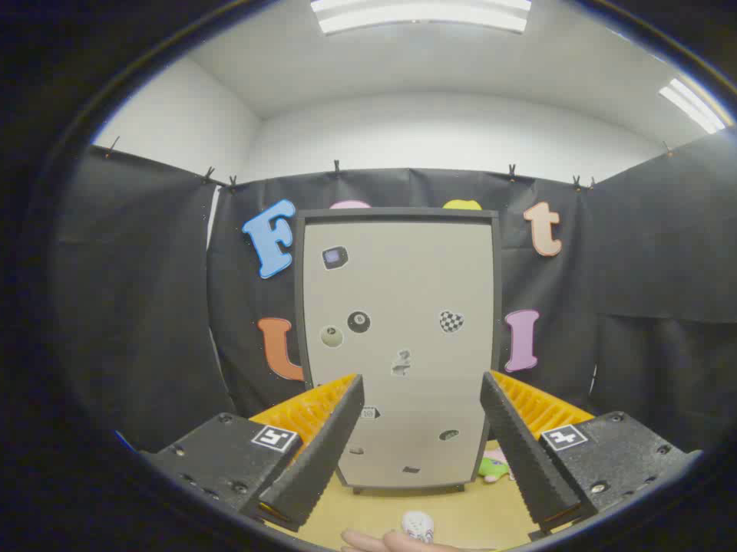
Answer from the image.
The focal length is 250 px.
In this image, the depth of the cabinet seen at <398, 307> is roughly 45 cm.
In the real scene, the cabinet seen at <398, 307> and the surface at <460, 372> are separated by 20 cm, point to point.
Between the surface at <221, 215> and the surface at <378, 318>, the more distant from the lens is the surface at <221, 215>.
Going straight from the surface at <378, 318> to the surface at <586, 402> covers 118 cm.
The range from the camera to the surface at <460, 372> is 43 cm.
Relative to the camera, the surface at <434, 202> sits at a depth of 101 cm.
As far as I can tell, the surface at <586, 402> is 66 cm from the camera.
